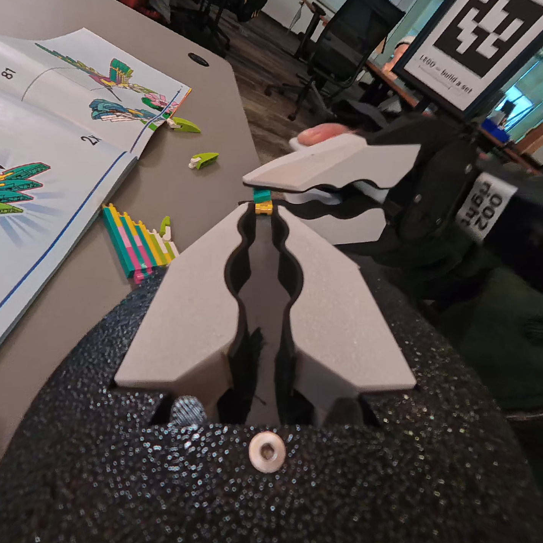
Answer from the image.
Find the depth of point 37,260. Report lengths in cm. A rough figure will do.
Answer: 15 centimetres
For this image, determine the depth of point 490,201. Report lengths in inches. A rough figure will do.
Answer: 7 inches
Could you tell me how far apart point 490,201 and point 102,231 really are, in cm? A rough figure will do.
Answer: 24 centimetres
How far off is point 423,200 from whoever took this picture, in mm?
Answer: 196 millimetres
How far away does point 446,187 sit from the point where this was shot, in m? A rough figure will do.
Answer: 0.20 metres
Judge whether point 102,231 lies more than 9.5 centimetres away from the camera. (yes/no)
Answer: yes
